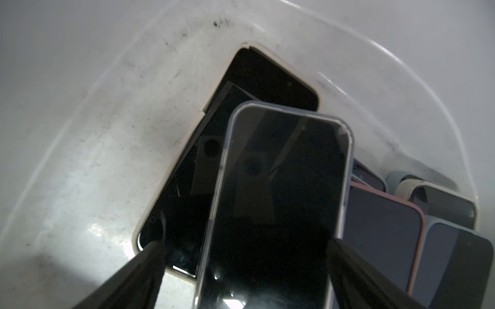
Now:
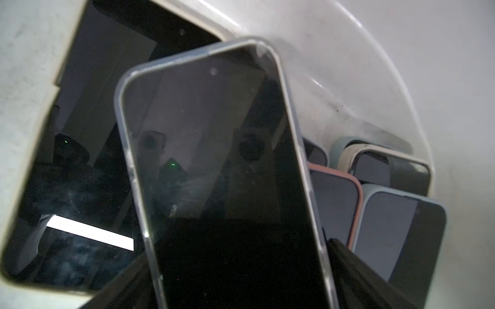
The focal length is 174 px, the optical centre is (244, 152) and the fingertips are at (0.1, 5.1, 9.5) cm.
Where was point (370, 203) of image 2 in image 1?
[431, 231]
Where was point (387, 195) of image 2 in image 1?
[444, 226]
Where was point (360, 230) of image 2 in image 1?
[422, 253]
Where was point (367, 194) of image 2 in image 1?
[429, 223]
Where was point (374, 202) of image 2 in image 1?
[434, 231]
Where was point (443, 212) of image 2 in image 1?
[490, 246]
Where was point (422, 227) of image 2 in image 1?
[472, 257]
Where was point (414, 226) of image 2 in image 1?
[465, 256]
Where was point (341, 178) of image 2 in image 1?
[407, 207]
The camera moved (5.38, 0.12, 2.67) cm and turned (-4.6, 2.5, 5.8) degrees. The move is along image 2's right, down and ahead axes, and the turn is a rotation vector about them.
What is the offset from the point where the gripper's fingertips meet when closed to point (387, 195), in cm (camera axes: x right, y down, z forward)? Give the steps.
Match in image 1: (444, 226)
Lens distortion: small
With the camera's turn undone = (444, 226) rotated by (4.6, -2.5, -5.8) degrees = (428, 189)
Parallax in x = 428 - 387 = 41 px
Pixels from centre = 428 - 244 = 184 px
Depth = (focal length × move right - pixels from centre × move ahead) / parallax = (174 × 5.38 - 184 × 2.67) / 41 = (936.12 - 491.28) / 41 = 444.84 / 41 = 10.8 cm
Right of the camera ≈ 8.9 cm
Down from the camera ≈ 2.5 cm
From the fingertips = (right, down, depth) - fingertips = (8.9, 2.5, 10.8) - (0.1, 5.1, 9.5) = (8.8, -2.6, 1.3) cm
Between the fingers? no
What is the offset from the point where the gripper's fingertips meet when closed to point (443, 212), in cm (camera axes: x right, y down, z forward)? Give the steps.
Match in image 1: (490, 246)
Lens distortion: small
With the camera's turn undone = (490, 246) rotated by (4.6, -2.5, -5.8) degrees = (468, 202)
Parallax in x = 468 - 443 = 25 px
Pixels from centre = 468 - 244 = 224 px
Depth = (focal length × move right - pixels from centre × move ahead) / parallax = (174 × 5.38 - 224 × 2.67) / 25 = (936.12 - 598.08) / 25 = 338.04 / 25 = 13.5 cm
Right of the camera ≈ 15.5 cm
Down from the camera ≈ 4.4 cm
From the fingertips = (right, down, depth) - fingertips = (15.5, 4.4, 13.5) - (0.1, 5.1, 9.5) = (15.4, -0.7, 4.0) cm
Between the fingers? no
